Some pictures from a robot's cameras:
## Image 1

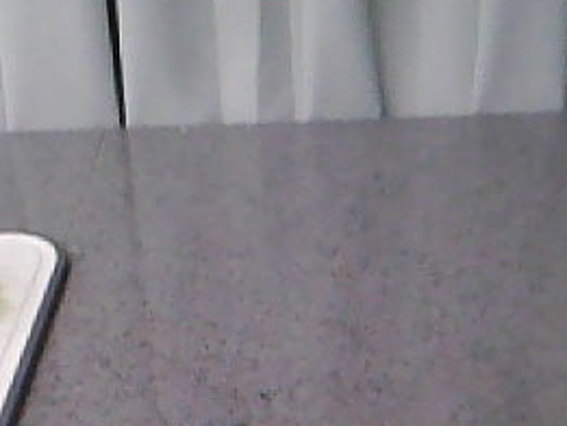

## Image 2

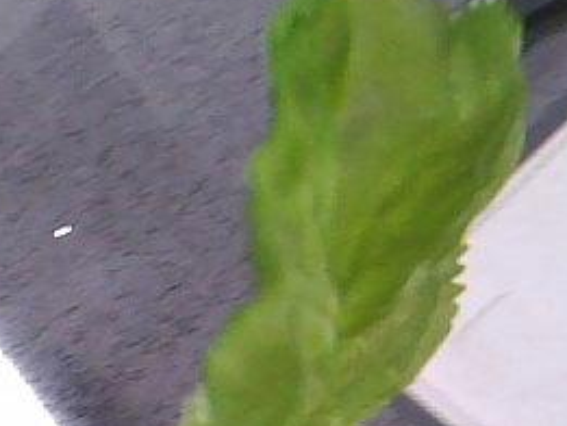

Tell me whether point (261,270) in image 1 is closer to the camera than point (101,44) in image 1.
Yep
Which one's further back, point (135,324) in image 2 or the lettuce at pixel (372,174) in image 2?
Point (135,324) in image 2
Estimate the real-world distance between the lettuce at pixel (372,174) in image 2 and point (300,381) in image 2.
Around 25 millimetres
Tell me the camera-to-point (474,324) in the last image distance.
Around 342 millimetres
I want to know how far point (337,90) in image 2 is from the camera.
Around 120 millimetres
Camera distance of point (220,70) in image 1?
Around 812 millimetres
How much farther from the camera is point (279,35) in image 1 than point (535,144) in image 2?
415 millimetres
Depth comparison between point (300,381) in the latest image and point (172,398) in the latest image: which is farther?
Point (172,398) in the latest image
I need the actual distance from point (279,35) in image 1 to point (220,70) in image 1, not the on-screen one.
Around 52 millimetres
